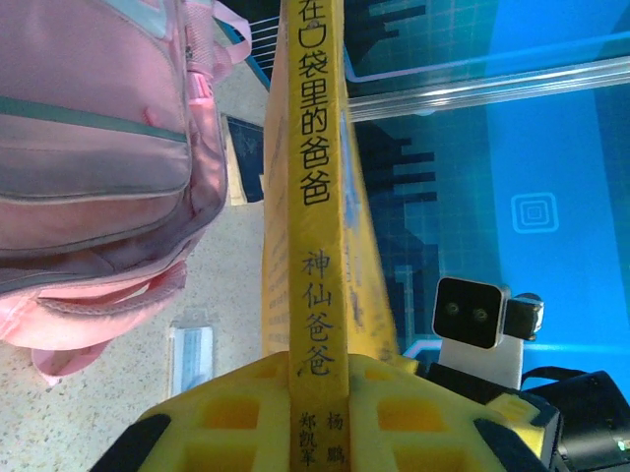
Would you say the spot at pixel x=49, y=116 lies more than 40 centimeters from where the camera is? No.
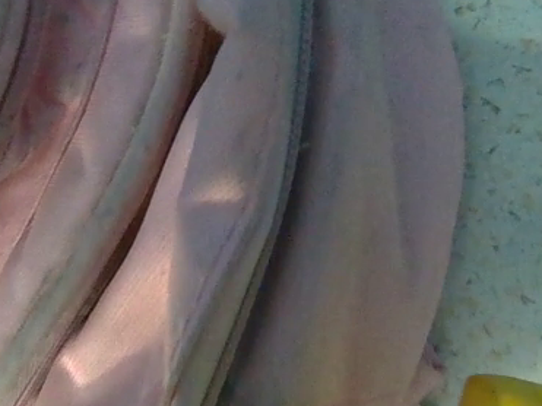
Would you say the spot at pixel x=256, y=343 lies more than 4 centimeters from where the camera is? Yes.
